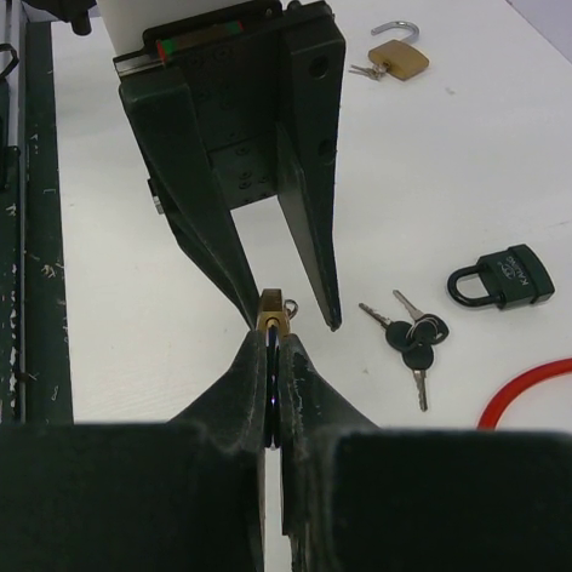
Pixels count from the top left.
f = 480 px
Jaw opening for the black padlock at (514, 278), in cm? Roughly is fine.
I'd say 5 centimetres.
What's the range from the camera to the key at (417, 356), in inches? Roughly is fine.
16 inches, roughly.
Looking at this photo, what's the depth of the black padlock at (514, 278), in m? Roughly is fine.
That's 0.43 metres.
